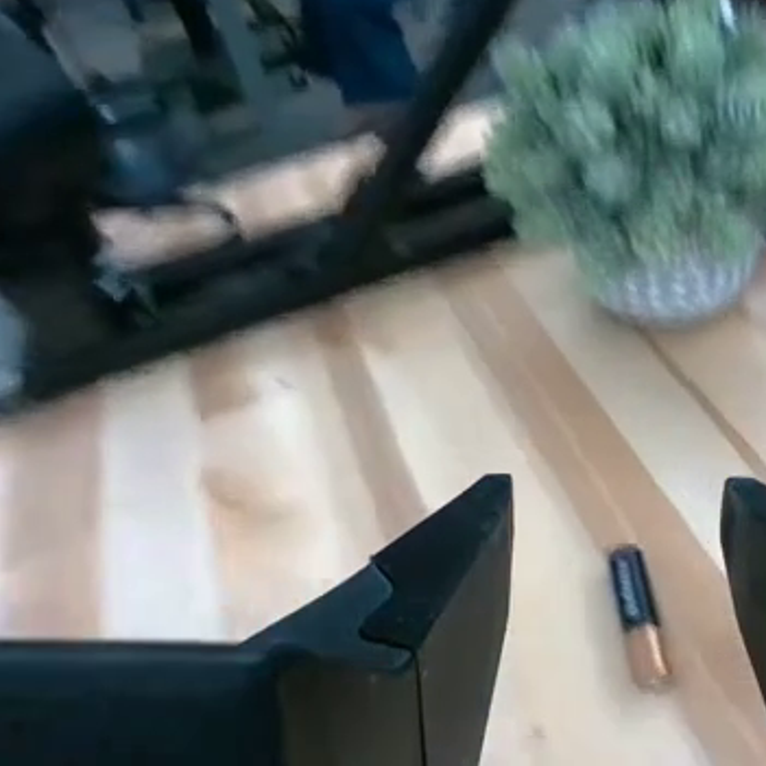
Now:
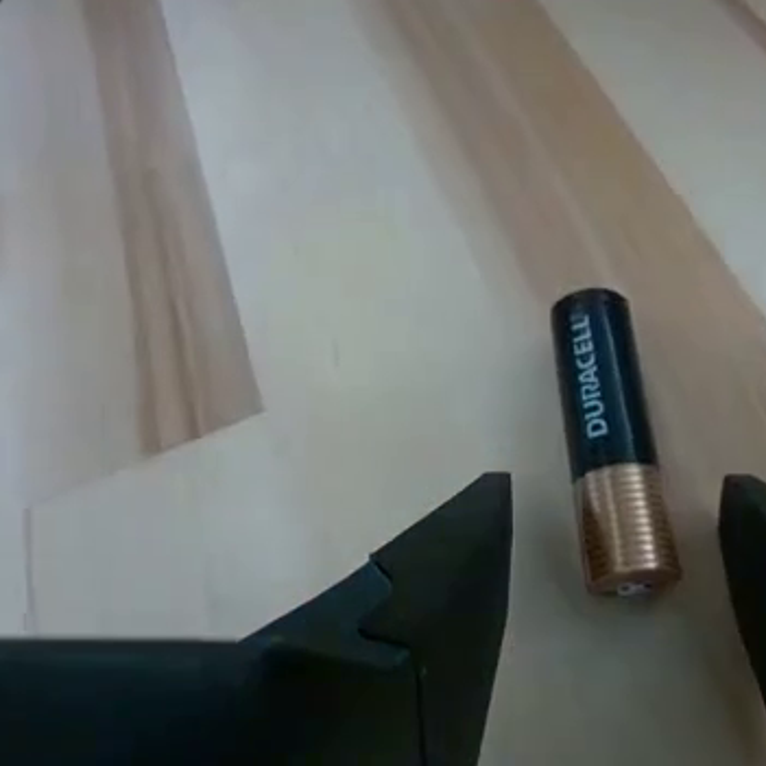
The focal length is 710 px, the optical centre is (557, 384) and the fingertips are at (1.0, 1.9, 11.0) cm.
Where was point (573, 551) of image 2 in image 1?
[621, 671]
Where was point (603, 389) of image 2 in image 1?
[634, 593]
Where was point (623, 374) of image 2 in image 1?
[643, 586]
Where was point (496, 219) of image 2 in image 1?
[572, 507]
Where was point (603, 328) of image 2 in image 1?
[632, 565]
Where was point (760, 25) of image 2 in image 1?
[696, 390]
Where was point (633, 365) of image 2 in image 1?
[648, 582]
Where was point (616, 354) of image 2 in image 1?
[640, 577]
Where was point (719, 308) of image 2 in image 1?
[687, 552]
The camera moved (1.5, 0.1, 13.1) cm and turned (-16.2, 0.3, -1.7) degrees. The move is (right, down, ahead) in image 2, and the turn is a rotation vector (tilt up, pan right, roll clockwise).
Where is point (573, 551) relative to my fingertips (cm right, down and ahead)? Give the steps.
Match in image 1: (621, 671)
Lens distortion: small
With the camera's turn undone = (621, 671) rotated by (16.2, -0.3, 1.7) degrees = (608, 458)
Parallax in y = 458 - 551 = -93 px
Pixels from centre = 458 - 384 = 74 px
Depth = (focal length × move down - pixels from centre × move ahead) / parallax = (710 × 0.1 - 74 × 13.1) / (-93) = (71 - 969.4) / (-93) = -898.4 / (-93) = 9.7 cm
Right of the camera = (x - centre x) × depth / focal length = (573 - 557) × 9.7 / 710 = 0.2 cm
Down from the camera = (y - centre y) × depth / focal length = (551 - 384) × 9.7 / 710 = 2.3 cm
Offset = (right, down, depth) - fingertips = (0.2, 2.3, 9.7) - (1.0, 1.9, 11.0) = (-0.8, 0.4, -1.3) cm
Between the fingers? yes
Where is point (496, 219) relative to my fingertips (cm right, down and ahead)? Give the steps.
Match in image 1: (572, 507)
Lens distortion: small
With the camera's turn undone = (572, 507) rotated by (16.2, -0.3, 1.7) degrees = (568, 305)
Parallax in y = 305 - 219 = 86 px
Pixels from centre = 305 - 384 = -79 px
Depth = (focal length × move down - pixels from centre × move ahead) / parallax = (710 × 0.1 - (-79) × 13.1) / 86 = (71 - (-1034.9)) / 86 = 1105.9 / 86 = 12.9 cm
Right of the camera = (x - centre x) × depth / focal length = (496 - 557) × 12.9 / 710 = -1.1 cm
Down from the camera = (y - centre y) × depth / focal length = (219 - 384) × 12.9 / 710 = -3.0 cm
Offset = (right, down, depth) - fingertips = (-1.1, -3.0, 12.9) - (1.0, 1.9, 11.0) = (-2.1, -4.9, 1.9) cm
Between the fingers? no
